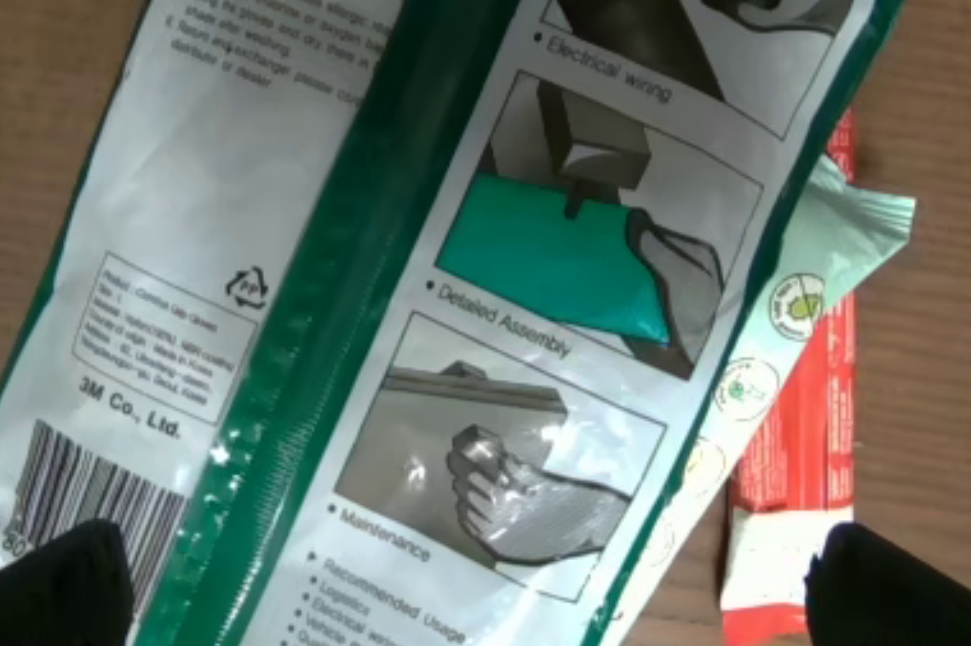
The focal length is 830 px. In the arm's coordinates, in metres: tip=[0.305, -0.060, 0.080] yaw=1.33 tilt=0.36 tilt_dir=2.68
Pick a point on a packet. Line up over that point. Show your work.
Packet: pixel (369, 603)
Where the gripper would land: (433, 428)
Gap right in the image ≈ -0.012 m
Gap up in the image ≈ -0.036 m
Image right, in the arm's axes = (cos(yaw), sin(yaw)) = (cos(1.33), sin(1.33)) = (0.238, 0.971)
Image up, in the arm's axes = (-sin(yaw), cos(yaw)) = (-0.971, 0.238)
Move = gap right · image right + gap up · image up = -0.012 · (0.238, 0.971) + (-0.036) · (-0.971, 0.238) = (0.032, -0.020) m
Goal = tip + move = (0.305, -0.060) + (0.032, -0.020) = (0.337, -0.080) m
Length of the move = √(0.032² + (-0.020)²) = 0.038 m
Lined up to begin with (within 0.02 m)? 0.038 ≥ 0.02, so no
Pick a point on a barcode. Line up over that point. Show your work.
Barcode: pixel (75, 488)
Where the gripper would land: (433, 428)
Gap right in the image ≈ -0.071 m
Gap up in the image ≈ -0.016 m
Image right, in the arm's axes = (cos(yaw), sin(yaw)) = (cos(1.33), sin(1.33)) = (0.238, 0.971)
Image up, in the arm's axes = (-sin(yaw), cos(yaw)) = (-0.971, 0.238)
Move = gap right · image right + gap up · image up = -0.071 · (0.238, 0.971) + (-0.016) · (-0.971, 0.238) = (-0.001, -0.073) m
Goal = tip + move = (0.305, -0.060) + (-0.001, -0.073) = (0.304, -0.133) m
Length of the move = √((-0.001)² + (-0.073)²) = 0.073 m
Lined up to begin with (within 0.02 m)? 0.073 ≥ 0.02, so no
